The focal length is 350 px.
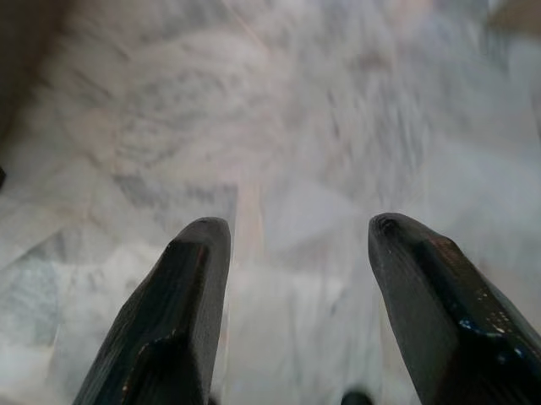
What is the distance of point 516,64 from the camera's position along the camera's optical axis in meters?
1.059

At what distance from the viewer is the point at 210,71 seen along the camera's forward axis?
2.977ft

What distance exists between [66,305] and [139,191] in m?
0.279

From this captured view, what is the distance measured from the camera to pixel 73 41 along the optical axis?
878 mm

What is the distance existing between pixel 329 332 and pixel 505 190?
2.022ft

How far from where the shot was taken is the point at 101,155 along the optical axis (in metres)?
0.818

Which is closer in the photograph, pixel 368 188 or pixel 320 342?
pixel 320 342

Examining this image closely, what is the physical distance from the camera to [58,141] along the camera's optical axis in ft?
2.684

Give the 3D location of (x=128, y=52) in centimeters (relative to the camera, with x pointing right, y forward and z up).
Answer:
(-37.9, 89.1, 39.2)

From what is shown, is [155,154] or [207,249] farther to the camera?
[155,154]

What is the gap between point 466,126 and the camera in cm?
95.4

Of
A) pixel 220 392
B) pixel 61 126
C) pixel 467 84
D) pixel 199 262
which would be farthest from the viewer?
pixel 467 84

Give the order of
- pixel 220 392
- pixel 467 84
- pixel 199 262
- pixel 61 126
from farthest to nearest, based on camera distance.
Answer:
pixel 467 84 → pixel 61 126 → pixel 220 392 → pixel 199 262

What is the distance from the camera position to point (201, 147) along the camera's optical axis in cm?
84.1

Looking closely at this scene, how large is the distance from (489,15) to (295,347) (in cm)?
114.2

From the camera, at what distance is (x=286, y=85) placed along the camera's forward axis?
3.032 feet

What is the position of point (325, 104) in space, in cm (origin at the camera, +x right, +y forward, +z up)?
(13.7, 92.1, 26.4)

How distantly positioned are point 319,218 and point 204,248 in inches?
29.58

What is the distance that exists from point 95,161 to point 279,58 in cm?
55.2

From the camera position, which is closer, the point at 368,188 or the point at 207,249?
the point at 207,249

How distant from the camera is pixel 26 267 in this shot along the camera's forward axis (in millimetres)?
705

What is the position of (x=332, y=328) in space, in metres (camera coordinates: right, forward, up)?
(0.124, 0.721, -0.267)

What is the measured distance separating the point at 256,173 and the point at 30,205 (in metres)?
0.522
